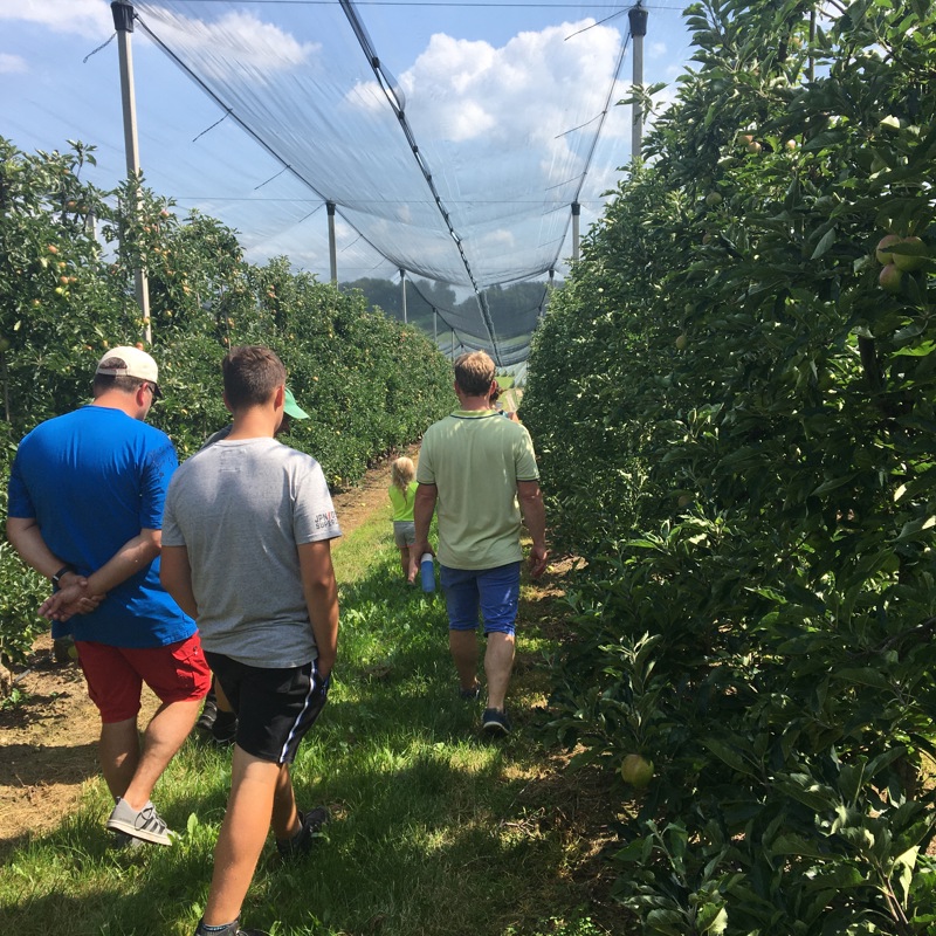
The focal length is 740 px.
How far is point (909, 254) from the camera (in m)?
1.18
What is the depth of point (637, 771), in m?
1.90
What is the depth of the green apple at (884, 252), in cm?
121.6
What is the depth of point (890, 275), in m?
1.20
